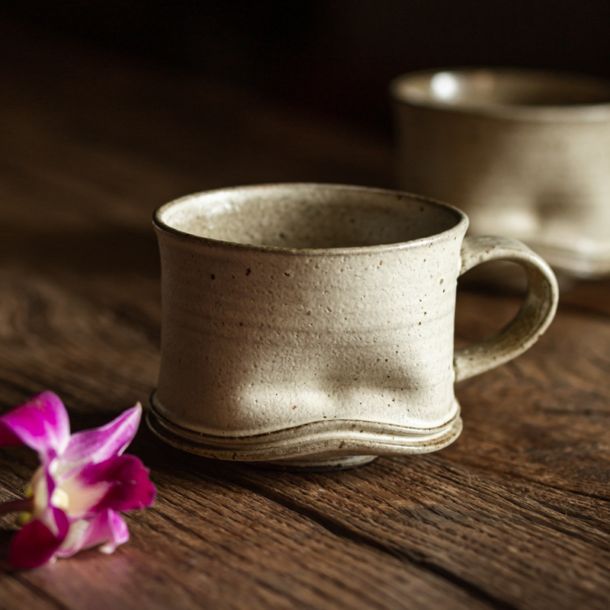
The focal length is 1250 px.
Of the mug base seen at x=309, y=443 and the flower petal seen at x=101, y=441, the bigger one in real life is the mug base.
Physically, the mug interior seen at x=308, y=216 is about 4 inches in length.
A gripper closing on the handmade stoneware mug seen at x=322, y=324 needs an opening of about 4 inches.
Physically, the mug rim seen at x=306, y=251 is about 3 inches in length.
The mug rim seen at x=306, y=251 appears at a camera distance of 13 inches.
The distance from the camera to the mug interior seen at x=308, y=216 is 16 inches.
